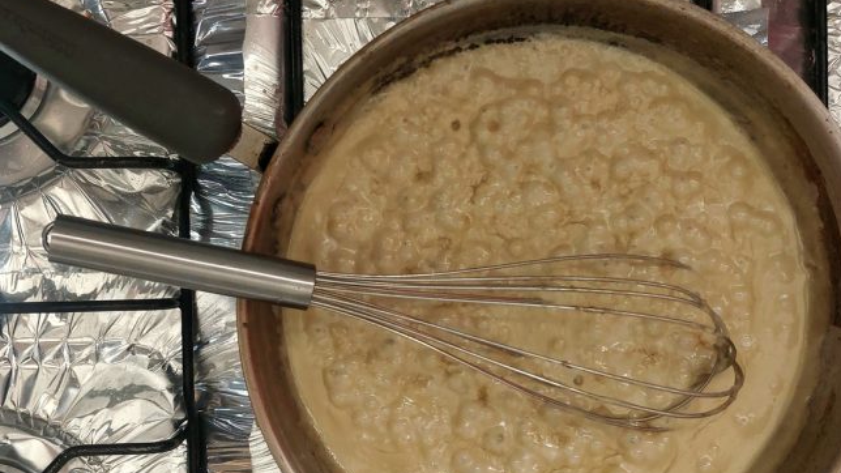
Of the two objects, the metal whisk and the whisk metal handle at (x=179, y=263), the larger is the metal whisk.
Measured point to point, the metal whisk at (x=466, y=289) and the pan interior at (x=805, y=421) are 16.2 centimeters apart.
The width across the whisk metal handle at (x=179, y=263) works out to 1.6 centimeters.
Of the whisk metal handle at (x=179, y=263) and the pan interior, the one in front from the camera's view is the whisk metal handle.
